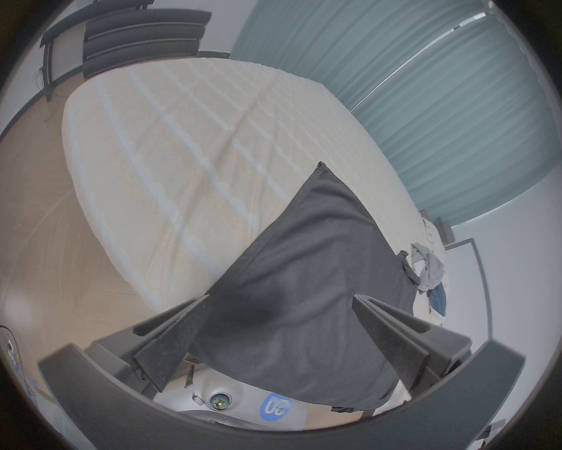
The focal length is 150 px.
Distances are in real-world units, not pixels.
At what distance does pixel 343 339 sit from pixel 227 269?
22.0cm

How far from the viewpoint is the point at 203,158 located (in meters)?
0.19

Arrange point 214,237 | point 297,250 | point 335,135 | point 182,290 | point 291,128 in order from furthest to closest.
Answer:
point 335,135, point 291,128, point 297,250, point 214,237, point 182,290

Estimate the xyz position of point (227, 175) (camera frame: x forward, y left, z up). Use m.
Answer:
(0.202, 0.074, 0.070)

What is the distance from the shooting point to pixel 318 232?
0.812 feet

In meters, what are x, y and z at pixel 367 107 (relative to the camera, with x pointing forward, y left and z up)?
(1.043, -0.790, 1.058)

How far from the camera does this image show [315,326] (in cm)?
18.6

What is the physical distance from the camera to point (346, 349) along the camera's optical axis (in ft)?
0.65

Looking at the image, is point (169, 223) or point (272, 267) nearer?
point (169, 223)

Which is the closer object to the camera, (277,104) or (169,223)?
(169,223)

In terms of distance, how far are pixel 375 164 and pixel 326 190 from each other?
607 millimetres

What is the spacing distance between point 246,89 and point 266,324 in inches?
19.82

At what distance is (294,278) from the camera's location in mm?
195

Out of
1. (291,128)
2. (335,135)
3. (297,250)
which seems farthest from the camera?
(335,135)

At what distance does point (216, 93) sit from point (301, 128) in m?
0.23

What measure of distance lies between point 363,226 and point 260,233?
0.866 ft

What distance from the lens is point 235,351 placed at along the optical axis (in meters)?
0.13

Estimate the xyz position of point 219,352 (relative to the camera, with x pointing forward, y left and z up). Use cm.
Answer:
(12.3, 6.3, -13.4)

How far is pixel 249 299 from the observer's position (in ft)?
0.51

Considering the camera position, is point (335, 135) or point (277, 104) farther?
point (335, 135)

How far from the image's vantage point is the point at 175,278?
131 mm

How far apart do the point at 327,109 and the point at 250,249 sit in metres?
0.77

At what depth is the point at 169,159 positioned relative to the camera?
16.1cm
